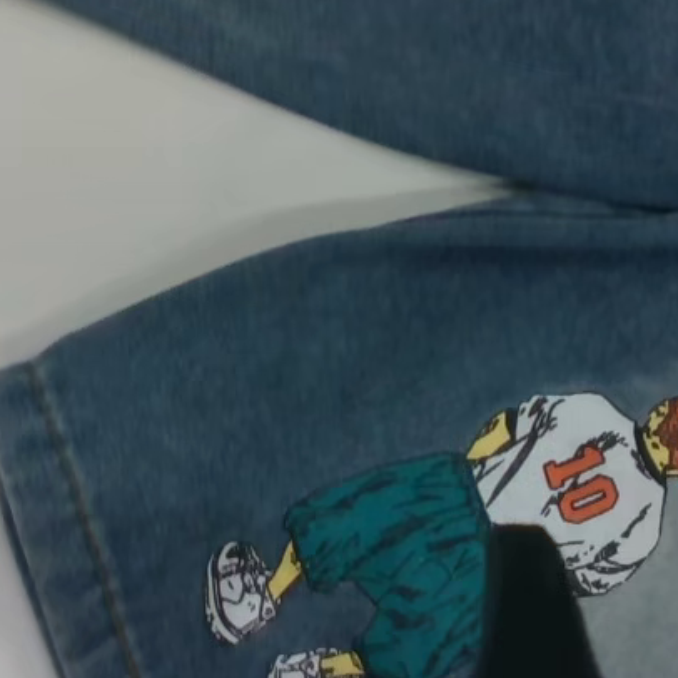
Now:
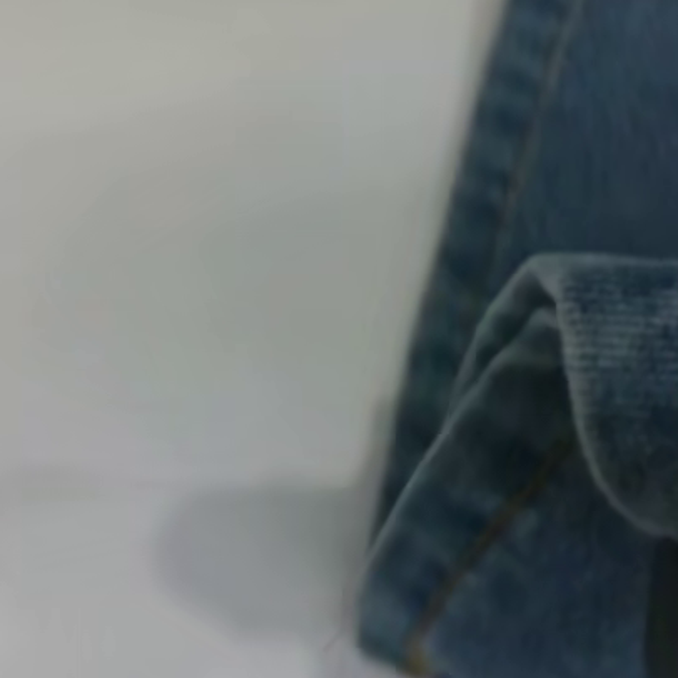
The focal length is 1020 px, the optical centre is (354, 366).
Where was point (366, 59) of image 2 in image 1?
out of view
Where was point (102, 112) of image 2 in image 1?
out of view
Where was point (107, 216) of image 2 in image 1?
out of view
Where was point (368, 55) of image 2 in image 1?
out of view
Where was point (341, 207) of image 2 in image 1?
out of view
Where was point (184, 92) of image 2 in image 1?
out of view
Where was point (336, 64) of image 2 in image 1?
out of view
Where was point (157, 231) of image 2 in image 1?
out of view
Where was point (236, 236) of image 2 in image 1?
out of view
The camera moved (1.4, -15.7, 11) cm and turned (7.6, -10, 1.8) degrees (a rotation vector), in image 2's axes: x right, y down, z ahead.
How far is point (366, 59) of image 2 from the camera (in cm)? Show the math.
Same point in image 1: out of view, so can't triangulate
Depth ≈ 38.5 cm
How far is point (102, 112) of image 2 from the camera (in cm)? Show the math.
Same point in image 1: out of view, so can't triangulate
Depth ≈ 38.9 cm
